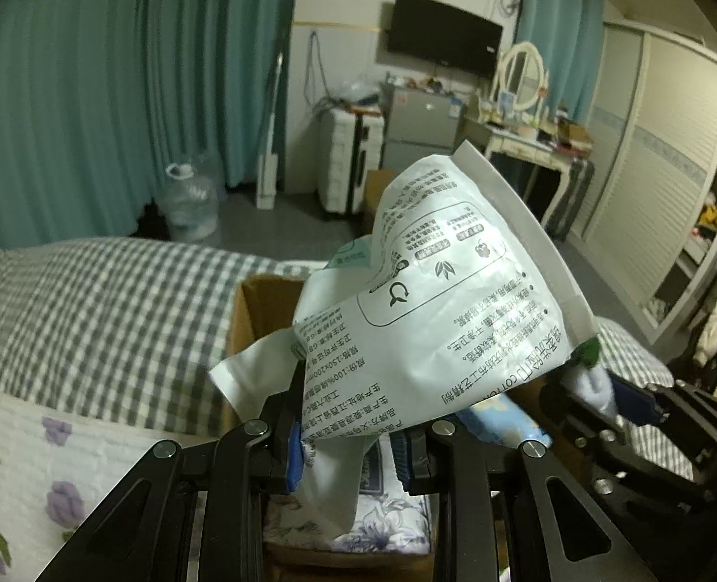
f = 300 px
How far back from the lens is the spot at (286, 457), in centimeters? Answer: About 6.6 cm.
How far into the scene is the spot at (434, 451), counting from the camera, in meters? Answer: About 0.072 m.
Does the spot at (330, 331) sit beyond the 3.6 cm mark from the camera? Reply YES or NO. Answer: YES.
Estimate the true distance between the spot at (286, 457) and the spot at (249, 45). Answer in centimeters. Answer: About 202.4 cm.
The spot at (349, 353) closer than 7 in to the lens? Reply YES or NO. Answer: YES.
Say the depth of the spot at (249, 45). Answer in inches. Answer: About 50.2 in.
